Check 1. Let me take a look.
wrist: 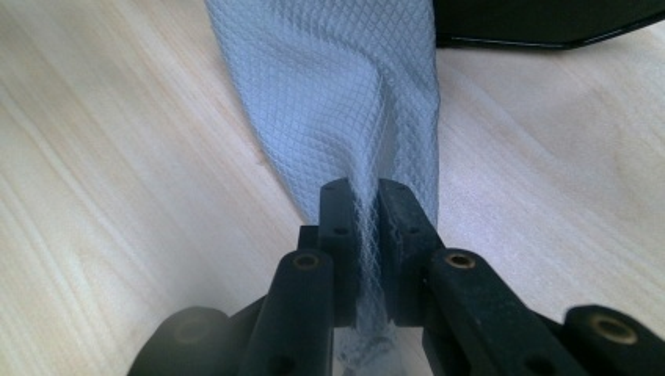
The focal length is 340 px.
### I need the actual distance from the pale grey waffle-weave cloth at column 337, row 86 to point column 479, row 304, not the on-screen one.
approx 0.071 metres

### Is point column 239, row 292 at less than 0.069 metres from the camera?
No

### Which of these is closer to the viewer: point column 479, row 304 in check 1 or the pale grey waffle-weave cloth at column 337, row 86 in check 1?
Point column 479, row 304 in check 1 is nearer.

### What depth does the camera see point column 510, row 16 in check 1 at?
Close to 0.128 metres.

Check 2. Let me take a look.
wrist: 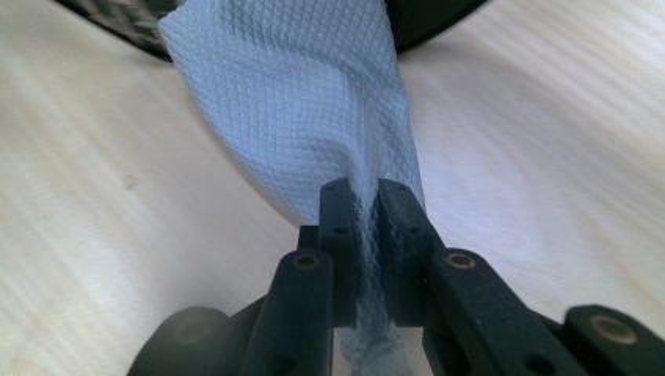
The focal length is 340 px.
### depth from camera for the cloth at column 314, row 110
Approximately 0.106 metres.

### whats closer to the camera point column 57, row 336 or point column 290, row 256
Closer: point column 290, row 256

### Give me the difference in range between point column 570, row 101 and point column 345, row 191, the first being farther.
Approximately 0.038 metres.

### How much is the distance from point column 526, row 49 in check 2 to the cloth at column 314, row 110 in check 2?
I get 0.094 metres.

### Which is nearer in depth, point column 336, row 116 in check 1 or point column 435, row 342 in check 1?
The closer one is point column 435, row 342 in check 1.

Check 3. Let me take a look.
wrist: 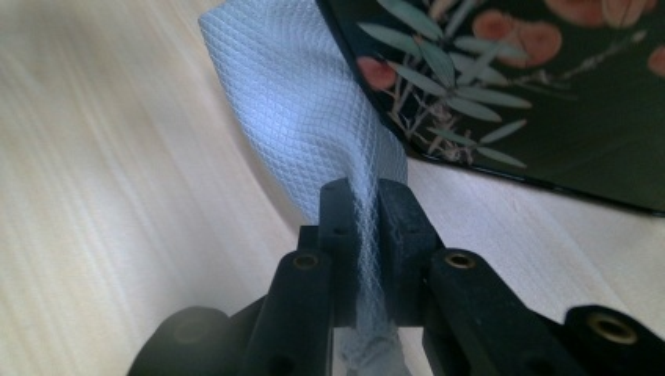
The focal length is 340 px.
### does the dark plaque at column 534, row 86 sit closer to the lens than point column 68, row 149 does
Yes

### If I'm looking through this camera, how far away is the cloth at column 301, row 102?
Its depth is about 0.107 metres.

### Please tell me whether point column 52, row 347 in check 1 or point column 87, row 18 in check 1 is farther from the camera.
Point column 87, row 18 in check 1, it's more distant.

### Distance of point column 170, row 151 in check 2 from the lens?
0.145 metres or so.

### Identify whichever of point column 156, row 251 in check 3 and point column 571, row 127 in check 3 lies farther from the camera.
Point column 156, row 251 in check 3 lies farther out.

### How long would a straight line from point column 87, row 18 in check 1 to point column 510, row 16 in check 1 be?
About 0.184 metres, straight-line.

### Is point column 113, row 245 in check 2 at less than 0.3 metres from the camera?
Yes

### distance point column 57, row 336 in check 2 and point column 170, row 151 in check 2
Best guess: 0.087 metres.

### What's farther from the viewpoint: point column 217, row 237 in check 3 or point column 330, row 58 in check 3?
Looks like point column 217, row 237 in check 3.

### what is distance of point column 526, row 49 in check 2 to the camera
0.136 metres or so.

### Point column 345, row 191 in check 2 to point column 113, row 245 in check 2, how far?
Around 0.108 metres.

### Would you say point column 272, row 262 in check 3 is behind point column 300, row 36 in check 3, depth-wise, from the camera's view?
Yes

